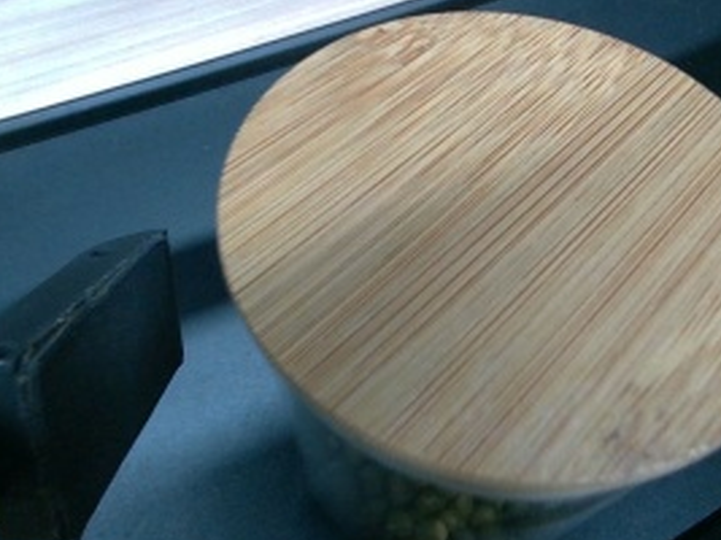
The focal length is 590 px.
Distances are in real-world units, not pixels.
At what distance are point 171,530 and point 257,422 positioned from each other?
0.097 ft

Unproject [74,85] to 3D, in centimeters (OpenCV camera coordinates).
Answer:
(-11.3, -7.4, 23.5)

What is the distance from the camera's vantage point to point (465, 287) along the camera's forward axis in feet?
0.208

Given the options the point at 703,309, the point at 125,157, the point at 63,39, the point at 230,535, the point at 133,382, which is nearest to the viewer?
the point at 703,309

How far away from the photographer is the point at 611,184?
71mm

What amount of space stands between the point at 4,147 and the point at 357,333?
0.189 m

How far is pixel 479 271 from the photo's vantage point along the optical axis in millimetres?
64

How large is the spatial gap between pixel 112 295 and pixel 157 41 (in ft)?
0.663

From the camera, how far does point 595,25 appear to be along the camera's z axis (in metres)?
0.227

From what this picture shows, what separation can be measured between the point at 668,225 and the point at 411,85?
0.038 meters

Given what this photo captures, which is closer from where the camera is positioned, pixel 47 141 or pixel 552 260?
pixel 552 260

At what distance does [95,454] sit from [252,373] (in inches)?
2.89

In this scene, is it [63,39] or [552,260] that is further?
[63,39]

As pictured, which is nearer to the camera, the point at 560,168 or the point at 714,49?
the point at 560,168

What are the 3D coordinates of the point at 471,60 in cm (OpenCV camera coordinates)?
(1.6, -3.1, 8.4)

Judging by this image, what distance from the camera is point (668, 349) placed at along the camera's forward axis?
0.194 ft

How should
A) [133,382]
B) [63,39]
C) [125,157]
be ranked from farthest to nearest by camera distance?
[63,39] > [125,157] > [133,382]

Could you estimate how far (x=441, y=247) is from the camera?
0.066 metres

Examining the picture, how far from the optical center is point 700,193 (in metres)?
0.070

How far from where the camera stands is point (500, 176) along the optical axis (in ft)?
0.235

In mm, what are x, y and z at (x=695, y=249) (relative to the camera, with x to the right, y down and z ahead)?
(39, -2, 66)

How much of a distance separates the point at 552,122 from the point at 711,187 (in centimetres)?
2.1

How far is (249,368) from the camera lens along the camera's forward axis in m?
0.155
